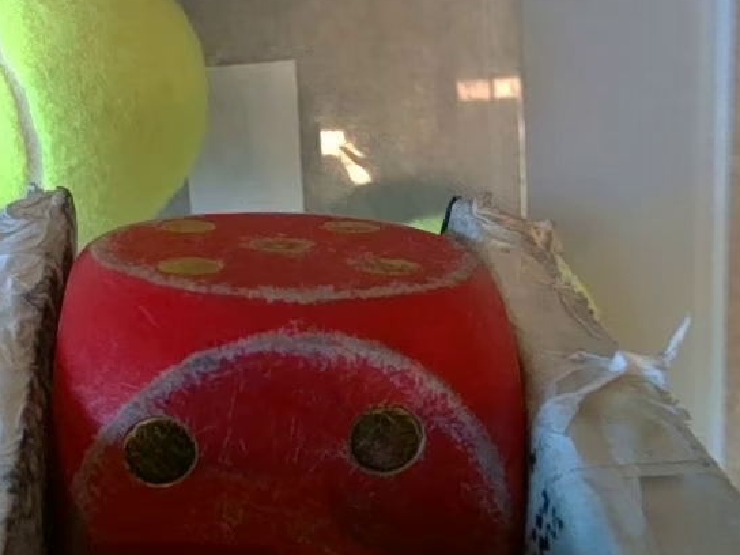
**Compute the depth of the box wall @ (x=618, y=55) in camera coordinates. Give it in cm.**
The depth is 26.8 cm.

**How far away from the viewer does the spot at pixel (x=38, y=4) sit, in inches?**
6.9 in or so.

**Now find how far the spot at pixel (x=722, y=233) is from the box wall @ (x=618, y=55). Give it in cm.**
approx 6.3 cm

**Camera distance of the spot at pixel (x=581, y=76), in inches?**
The camera is 10.5 in from the spot at pixel (x=581, y=76).

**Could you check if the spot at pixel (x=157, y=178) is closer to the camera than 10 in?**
yes

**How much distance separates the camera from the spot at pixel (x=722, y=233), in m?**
Around 0.287 m.

